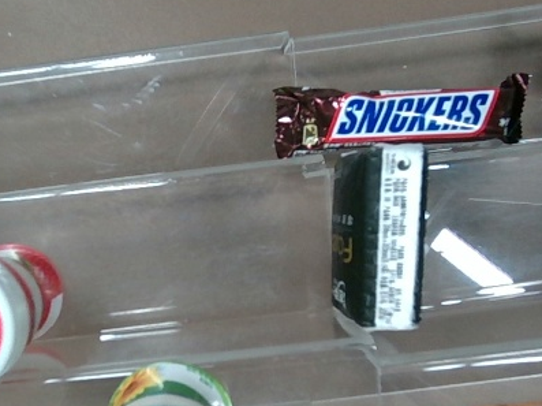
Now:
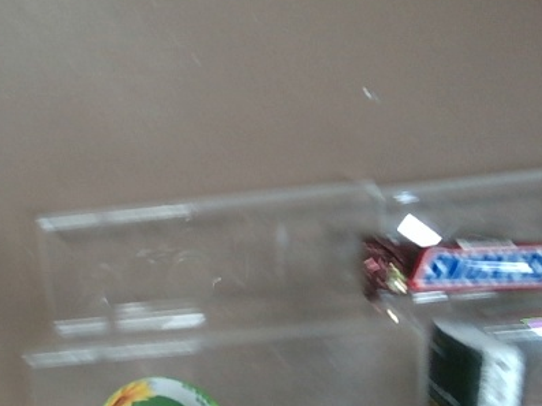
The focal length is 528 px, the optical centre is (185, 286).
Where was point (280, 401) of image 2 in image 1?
[193, 288]
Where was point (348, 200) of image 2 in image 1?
[264, 59]
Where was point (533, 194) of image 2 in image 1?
[467, 53]
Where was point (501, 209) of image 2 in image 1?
[433, 70]
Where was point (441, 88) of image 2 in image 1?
out of view
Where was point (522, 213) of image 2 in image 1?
[455, 75]
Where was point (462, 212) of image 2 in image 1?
[389, 73]
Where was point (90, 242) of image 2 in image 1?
out of view
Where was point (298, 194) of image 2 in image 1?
[208, 52]
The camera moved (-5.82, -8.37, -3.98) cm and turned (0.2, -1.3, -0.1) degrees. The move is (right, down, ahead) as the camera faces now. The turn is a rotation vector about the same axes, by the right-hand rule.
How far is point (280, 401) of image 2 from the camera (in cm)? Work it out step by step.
Match in image 1: (193, 288)
Lens distortion: small
Corrected for the turn = (193, 288) rotated by (-0.2, 1.3, 0.1) degrees = (205, 290)
Shift in y = 290 - 401 = -111 px
Pixels from centre = 290 - 286 = 4 px
Depth = (focal length · move down - pixels from centre · move ahead) / shift = (528 · (-8.37) - 4 · (-3.98)) / (-111) = (-4419.36 - (-15.92)) / (-111) = -4403.44 / (-111) = 39.7 cm
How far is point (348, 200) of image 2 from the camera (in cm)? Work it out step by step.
Match in image 1: (264, 59)
Lens distortion: small
Corrected for the turn = (264, 59) rotated by (-0.2, 1.3, 0.1) degrees = (277, 61)
Shift in y = 61 - 200 = -139 px
Pixels from centre = 61 - 286 = -225 px
Depth = (focal length · move down - pixels from centre · move ahead) / shift = (528 · (-8.37) - (-225) · (-3.98)) / (-139) = (-4419.36 - 895.5) / (-139) = -5314.86 / (-139) = 38.2 cm
